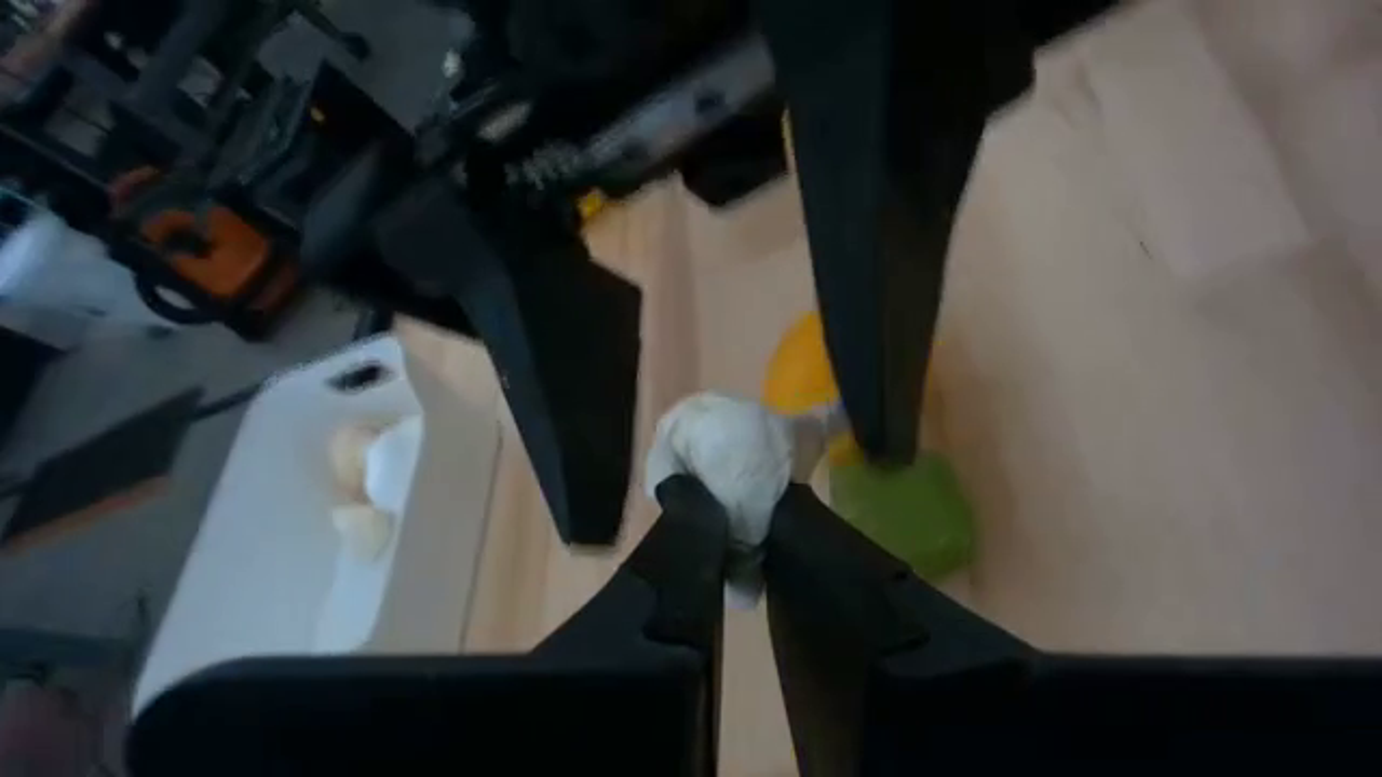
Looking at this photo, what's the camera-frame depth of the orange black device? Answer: Approximately 244.4 centimetres.
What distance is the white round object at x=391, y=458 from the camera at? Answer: Approximately 36.3 centimetres.
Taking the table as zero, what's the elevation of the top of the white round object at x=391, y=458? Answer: Approximately 6.4 centimetres.
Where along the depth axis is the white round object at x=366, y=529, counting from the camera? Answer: Approximately 39.4 centimetres.
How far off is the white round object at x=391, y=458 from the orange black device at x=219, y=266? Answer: Approximately 262.3 centimetres.
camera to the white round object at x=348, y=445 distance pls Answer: Approximately 41.5 centimetres.
